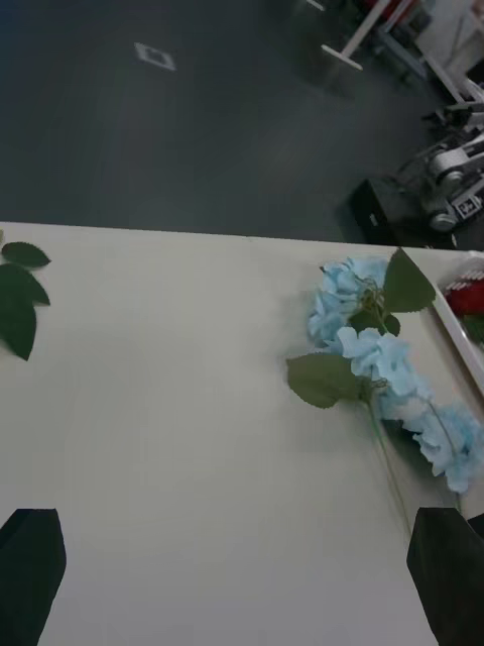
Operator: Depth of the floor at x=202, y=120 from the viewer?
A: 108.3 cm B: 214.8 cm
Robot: B: 214.8 cm
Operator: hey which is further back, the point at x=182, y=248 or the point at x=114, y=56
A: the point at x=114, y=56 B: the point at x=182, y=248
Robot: A: the point at x=114, y=56
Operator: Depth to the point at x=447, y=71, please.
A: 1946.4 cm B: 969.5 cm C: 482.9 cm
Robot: C: 482.9 cm
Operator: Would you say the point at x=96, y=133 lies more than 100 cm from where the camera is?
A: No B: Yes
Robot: B: Yes
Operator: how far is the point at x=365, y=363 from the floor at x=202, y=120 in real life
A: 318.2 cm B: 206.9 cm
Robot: B: 206.9 cm
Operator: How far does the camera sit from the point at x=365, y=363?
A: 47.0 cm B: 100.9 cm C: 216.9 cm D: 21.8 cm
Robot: A: 47.0 cm
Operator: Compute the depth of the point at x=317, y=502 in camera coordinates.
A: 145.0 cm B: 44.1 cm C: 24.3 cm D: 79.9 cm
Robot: B: 44.1 cm
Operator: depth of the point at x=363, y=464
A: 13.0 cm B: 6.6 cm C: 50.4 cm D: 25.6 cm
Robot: C: 50.4 cm
